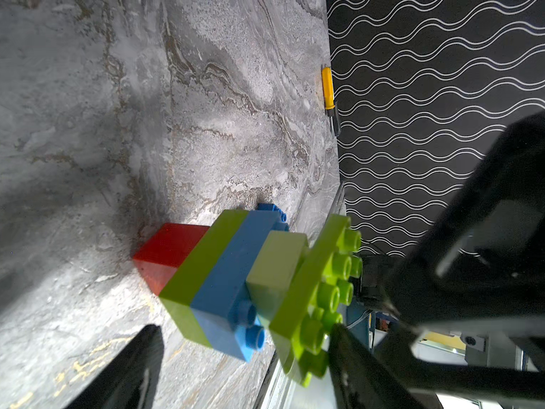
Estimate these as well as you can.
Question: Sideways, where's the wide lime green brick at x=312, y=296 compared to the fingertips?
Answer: 2.3 cm to the right

